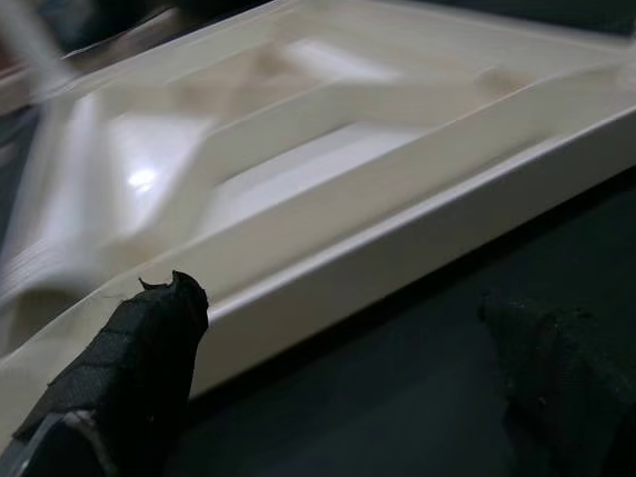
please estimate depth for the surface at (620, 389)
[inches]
The depth is 2.5 inches.
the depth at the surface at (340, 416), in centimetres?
That's 14.5 centimetres.
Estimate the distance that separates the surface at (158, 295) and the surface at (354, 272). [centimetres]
7.6 centimetres or so.
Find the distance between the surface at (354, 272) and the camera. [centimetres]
15.1 centimetres.
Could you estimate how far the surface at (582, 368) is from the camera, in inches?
2.8 inches or so.
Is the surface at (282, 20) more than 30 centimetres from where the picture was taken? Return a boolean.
True
